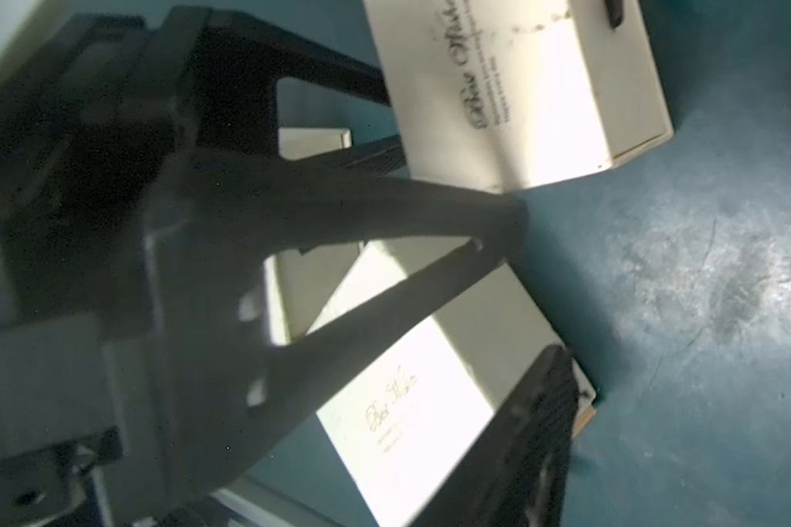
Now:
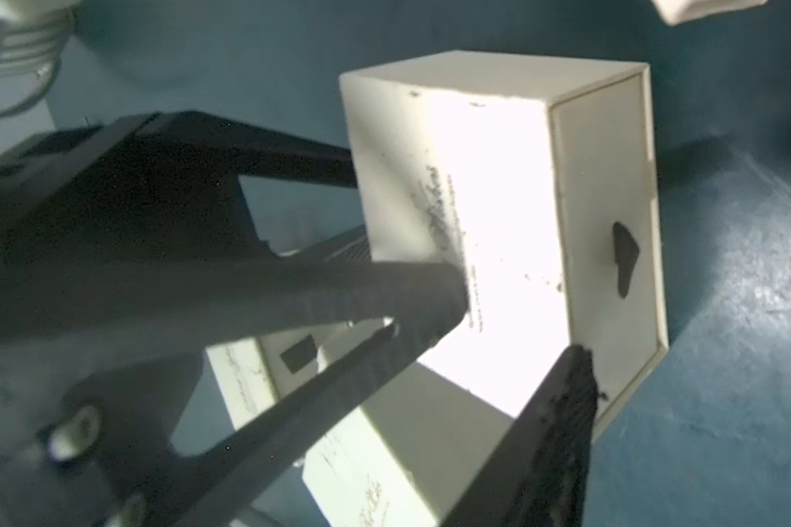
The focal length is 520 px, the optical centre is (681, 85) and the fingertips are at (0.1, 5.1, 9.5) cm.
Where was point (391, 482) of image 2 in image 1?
[436, 376]
